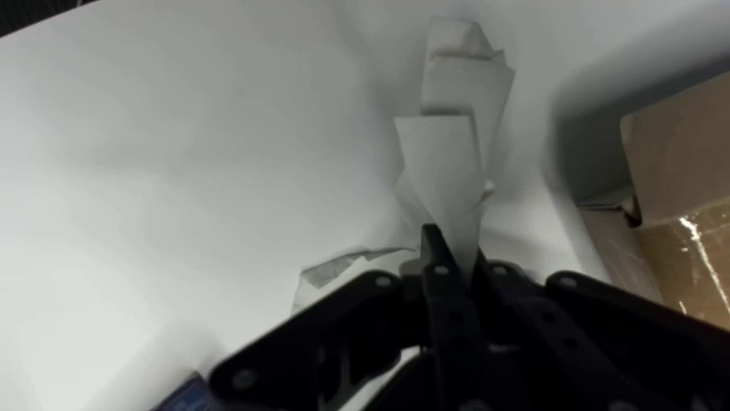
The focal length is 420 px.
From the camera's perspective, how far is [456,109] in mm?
161

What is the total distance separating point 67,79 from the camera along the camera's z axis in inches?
8.34

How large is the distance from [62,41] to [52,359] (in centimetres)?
16.3

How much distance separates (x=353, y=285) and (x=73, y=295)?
178 mm

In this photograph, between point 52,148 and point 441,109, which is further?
point 52,148

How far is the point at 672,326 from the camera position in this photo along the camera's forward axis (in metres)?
0.100

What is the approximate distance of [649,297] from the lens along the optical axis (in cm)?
15.7

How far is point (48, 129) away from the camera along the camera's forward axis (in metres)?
0.214

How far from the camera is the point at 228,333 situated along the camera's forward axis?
0.207 m

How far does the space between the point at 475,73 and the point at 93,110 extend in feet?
0.612

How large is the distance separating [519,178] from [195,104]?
15.9 cm

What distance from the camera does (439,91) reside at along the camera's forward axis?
0.160m

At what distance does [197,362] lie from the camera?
20.9cm

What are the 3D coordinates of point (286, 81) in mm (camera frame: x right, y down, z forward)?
(-39, -60, 200)

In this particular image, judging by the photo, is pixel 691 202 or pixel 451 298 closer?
pixel 451 298

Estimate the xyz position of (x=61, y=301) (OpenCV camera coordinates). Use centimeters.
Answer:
(-15.9, 4.9, 21.6)

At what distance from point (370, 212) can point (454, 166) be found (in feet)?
0.178

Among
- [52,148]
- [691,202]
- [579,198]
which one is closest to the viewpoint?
[691,202]

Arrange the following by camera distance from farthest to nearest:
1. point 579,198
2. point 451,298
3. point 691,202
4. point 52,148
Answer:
1. point 52,148
2. point 579,198
3. point 691,202
4. point 451,298

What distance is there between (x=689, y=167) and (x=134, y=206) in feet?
0.778

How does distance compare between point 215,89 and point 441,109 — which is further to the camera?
point 215,89

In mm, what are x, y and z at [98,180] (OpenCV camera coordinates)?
(-137, -13, 212)

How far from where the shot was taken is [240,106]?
202 mm
